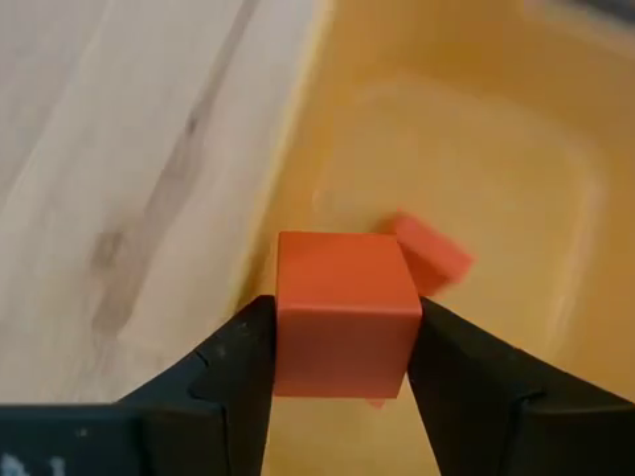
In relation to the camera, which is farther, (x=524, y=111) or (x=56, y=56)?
(x=524, y=111)

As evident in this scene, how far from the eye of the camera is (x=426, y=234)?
0.562 ft

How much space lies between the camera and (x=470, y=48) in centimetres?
17.6

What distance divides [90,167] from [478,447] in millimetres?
152

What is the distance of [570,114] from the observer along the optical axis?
18.4 cm

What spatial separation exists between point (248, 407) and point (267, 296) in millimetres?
33

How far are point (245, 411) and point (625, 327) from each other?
173 millimetres

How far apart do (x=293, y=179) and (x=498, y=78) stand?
9.5 centimetres

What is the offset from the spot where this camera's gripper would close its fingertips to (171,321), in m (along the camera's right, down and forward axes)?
(-0.060, 0.012, 0.051)

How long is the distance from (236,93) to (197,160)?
0.100 feet

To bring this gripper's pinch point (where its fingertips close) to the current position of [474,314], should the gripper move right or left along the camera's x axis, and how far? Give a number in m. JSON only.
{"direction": "right", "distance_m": 0.061}

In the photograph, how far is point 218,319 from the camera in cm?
16.4

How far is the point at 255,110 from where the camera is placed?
0.548 feet

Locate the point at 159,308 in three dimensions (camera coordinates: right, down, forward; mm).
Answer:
(-60, 27, 160)

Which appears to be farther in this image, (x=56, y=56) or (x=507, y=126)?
(x=507, y=126)

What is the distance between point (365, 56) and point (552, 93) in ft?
0.258

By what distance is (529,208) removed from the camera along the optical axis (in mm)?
188

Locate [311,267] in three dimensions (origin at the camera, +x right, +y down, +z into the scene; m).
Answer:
(-0.002, 0.007, 0.097)

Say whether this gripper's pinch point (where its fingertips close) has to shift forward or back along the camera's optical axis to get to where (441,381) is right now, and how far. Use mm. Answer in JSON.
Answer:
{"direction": "back", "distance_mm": 29}

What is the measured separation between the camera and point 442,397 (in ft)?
0.263

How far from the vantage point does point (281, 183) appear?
0.553ft

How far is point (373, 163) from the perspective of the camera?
177 mm

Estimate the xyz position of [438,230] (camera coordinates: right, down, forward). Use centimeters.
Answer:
(5.0, -0.3, 18.1)

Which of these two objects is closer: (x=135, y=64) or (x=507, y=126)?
(x=135, y=64)

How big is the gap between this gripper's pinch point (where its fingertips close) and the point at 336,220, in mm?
69
